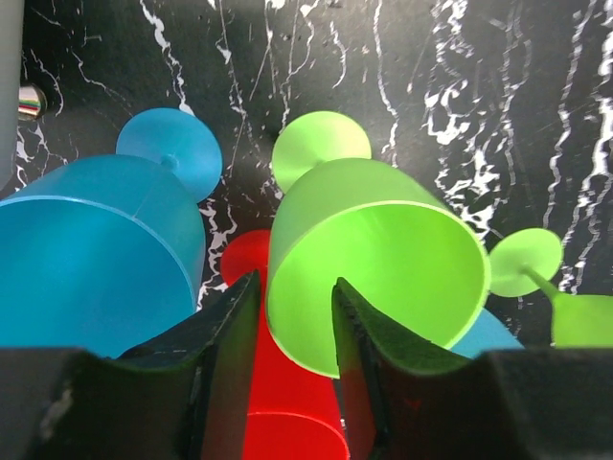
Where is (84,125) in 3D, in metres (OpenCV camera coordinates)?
(-0.148, -0.074, 0.257)

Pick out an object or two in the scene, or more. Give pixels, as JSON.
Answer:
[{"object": "lime green glass", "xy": [383, 240]}]

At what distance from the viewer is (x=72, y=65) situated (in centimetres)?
23.8

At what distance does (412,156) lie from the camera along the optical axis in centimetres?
28.6

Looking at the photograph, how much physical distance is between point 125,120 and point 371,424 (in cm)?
25.6

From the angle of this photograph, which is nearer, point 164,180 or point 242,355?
point 242,355

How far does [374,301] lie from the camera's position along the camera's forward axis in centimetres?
18.0

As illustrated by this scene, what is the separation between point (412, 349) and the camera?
0.074 m

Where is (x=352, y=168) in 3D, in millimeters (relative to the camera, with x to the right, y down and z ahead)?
(20, -24, 141)

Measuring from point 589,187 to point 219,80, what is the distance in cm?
30.9

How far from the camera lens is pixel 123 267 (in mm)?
198

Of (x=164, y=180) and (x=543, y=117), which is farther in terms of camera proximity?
(x=543, y=117)

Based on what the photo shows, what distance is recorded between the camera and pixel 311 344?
161mm

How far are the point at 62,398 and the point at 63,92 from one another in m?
0.273

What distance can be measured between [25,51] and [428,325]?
283 mm

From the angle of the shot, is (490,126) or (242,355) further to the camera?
(490,126)

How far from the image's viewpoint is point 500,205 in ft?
1.024

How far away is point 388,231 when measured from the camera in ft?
0.625
